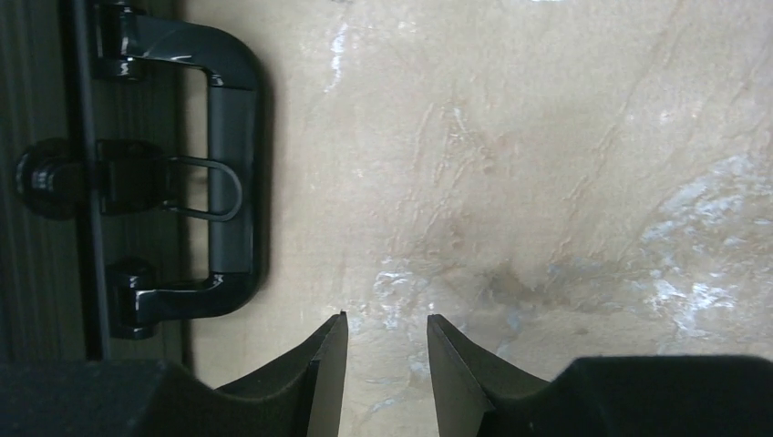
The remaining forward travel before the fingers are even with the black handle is 92 millimeters.
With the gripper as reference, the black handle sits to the left.
